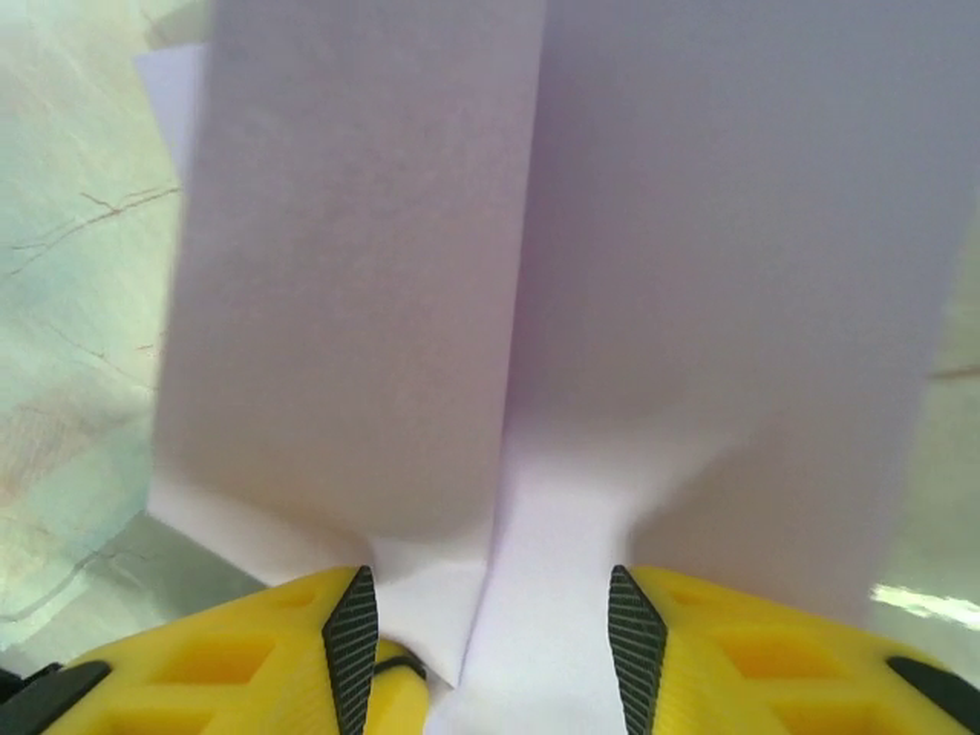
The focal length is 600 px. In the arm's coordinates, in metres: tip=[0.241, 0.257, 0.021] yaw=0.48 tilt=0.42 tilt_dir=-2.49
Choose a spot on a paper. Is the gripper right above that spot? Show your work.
Paper: pixel (334, 378)
Where the gripper would land: (522, 539)
Offset right in the image ≈ -0.031 m
Offset up in the image ≈ 0.027 m
Image right, in the arm's axes = (cos(yaw), sin(yaw)) = (cos(0.48), sin(0.48)) = (0.887, 0.462)
Image up, in the arm's axes = (-sin(yaw), cos(yaw)) = (-0.462, 0.887)
Move = offset right · image right + offset up · image up = -0.031 · (0.887, 0.462) + 0.027 · (-0.462, 0.887) = (-0.040, 0.010) m
New position = tip + move = (0.241, 0.257) + (-0.040, 0.010) = (0.201, 0.267) m
Distance to move = √((-0.040)² + 0.010²) = 0.041 m
Lined up (within 0.02 m)? 0.041 ≥ 0.02, so no
